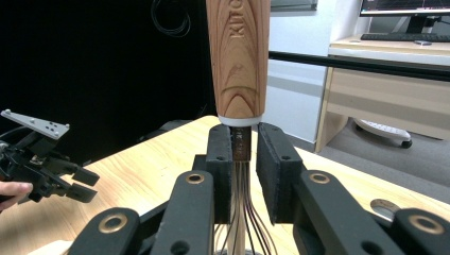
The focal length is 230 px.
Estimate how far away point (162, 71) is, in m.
1.611
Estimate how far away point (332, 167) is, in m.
0.508
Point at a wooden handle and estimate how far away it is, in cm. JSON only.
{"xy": [238, 17], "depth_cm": 8.9}
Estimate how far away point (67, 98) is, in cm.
123.8
